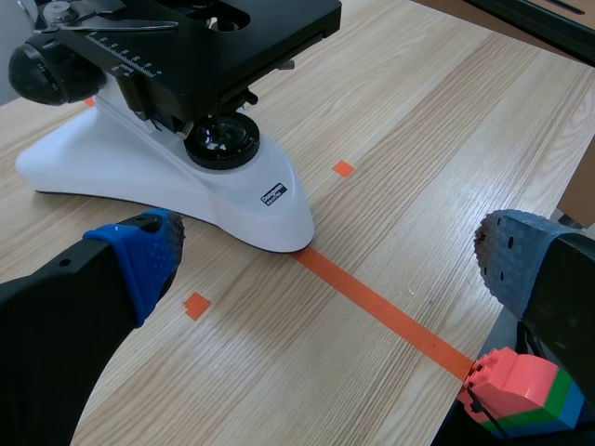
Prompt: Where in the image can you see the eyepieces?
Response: not in the image

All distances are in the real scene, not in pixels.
Prompt: What is the direct line distance between point (232, 354) and point (131, 267)? Roughly is fine.
Response: 22 centimetres

Prompt: Any microscope in view?
Response: yes

